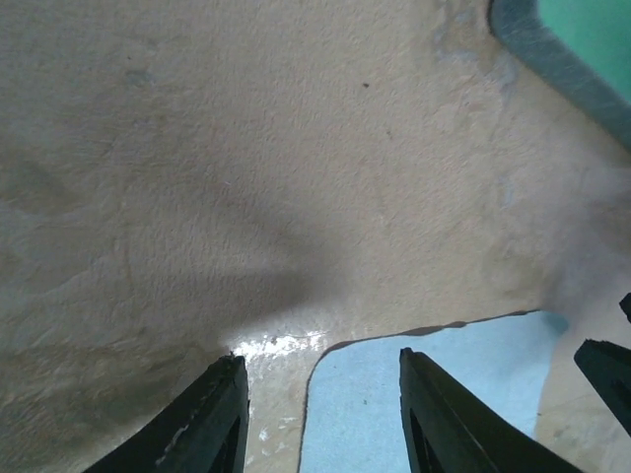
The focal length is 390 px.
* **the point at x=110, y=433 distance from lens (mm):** 89
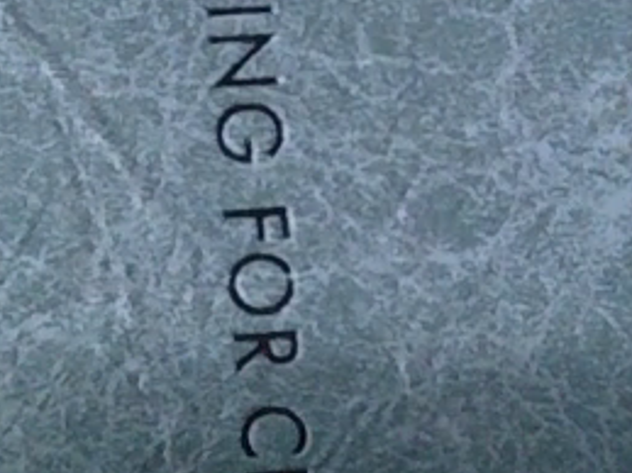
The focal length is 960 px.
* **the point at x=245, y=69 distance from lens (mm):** 68
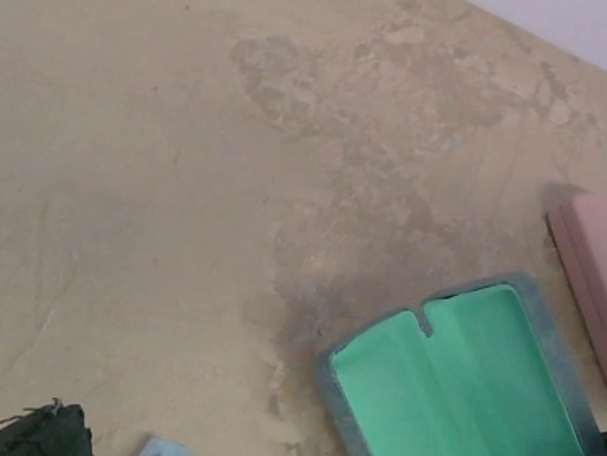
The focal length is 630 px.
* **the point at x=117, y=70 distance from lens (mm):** 373
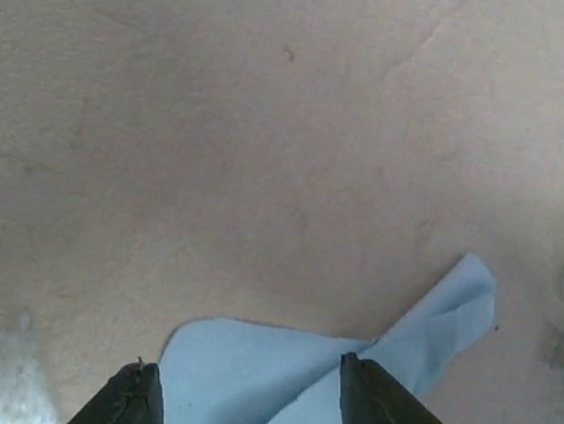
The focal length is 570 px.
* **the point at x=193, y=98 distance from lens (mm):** 132
